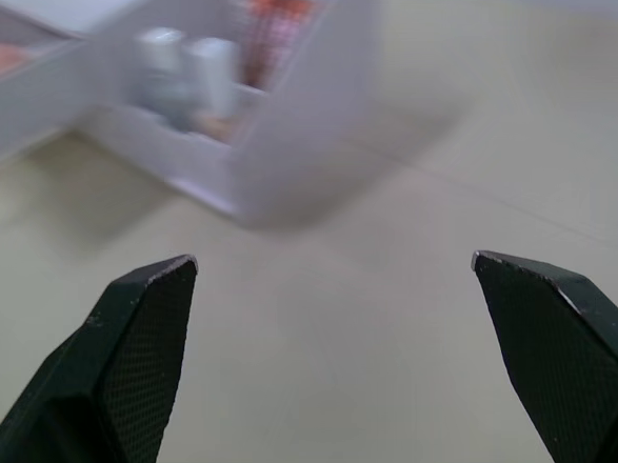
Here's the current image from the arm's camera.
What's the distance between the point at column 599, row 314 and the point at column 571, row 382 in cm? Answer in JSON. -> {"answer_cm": 1.2}
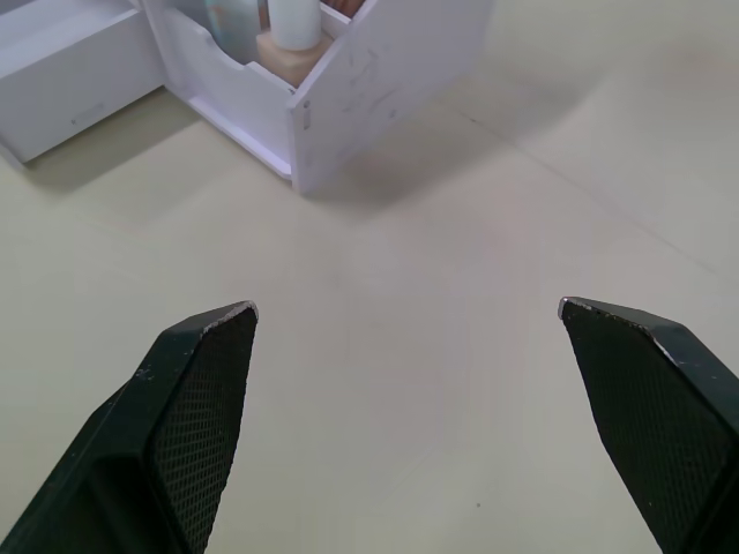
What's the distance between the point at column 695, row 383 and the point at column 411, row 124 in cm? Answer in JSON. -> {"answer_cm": 28.2}
